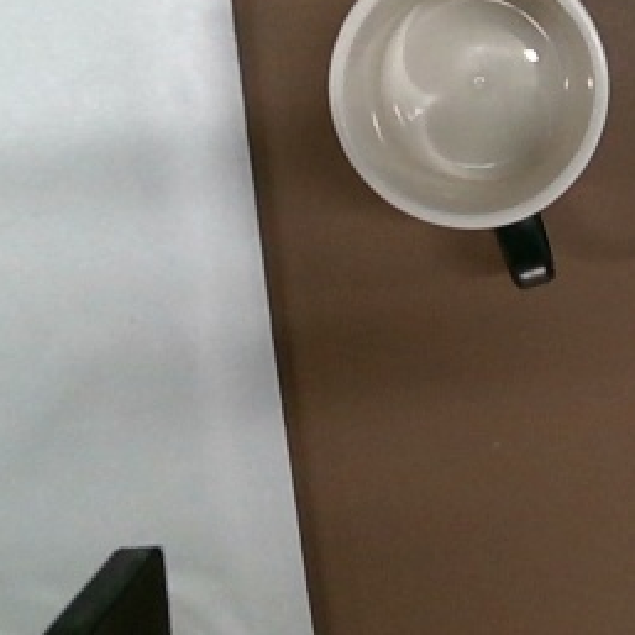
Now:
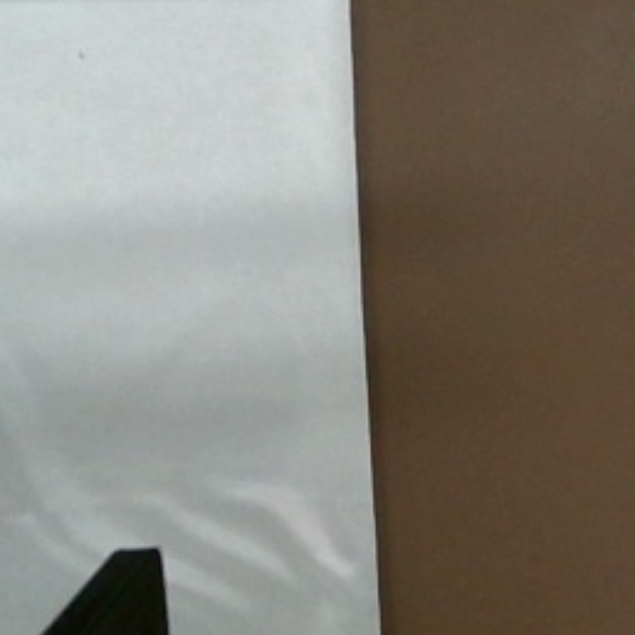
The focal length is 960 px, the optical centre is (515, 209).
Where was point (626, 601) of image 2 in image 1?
out of view
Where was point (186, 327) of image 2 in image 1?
[60, 387]
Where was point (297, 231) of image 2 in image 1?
[185, 263]
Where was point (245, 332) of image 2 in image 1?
[133, 390]
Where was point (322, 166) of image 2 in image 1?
[209, 181]
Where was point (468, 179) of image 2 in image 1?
hidden
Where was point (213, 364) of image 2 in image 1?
[98, 430]
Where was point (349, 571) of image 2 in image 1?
out of view
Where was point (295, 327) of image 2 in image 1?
[193, 381]
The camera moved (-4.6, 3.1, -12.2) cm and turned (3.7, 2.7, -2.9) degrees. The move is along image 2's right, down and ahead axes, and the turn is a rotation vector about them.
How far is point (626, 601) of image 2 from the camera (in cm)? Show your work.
In image 1: out of view, so can't triangulate
Depth ≈ 56.1 cm
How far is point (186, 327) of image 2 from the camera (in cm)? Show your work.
In image 1: (60, 387)
Lens distortion: small
With the camera's turn undone = (60, 387) rotated by (-3.7, -2.7, 2.9) degrees = (-14, 432)
Parallax in x = -14 - 186 = -200 px
Pixels from centre = -14 - 515 = -529 px
Depth = (focal length × move right - pixels from centre × move ahead) / parallax = (960 × (-4.6) - (-529) × (-12.2)) / (-200) = (-4416 - 6453.8) / (-200) = -10869.8 / (-200) = 54.3 cm
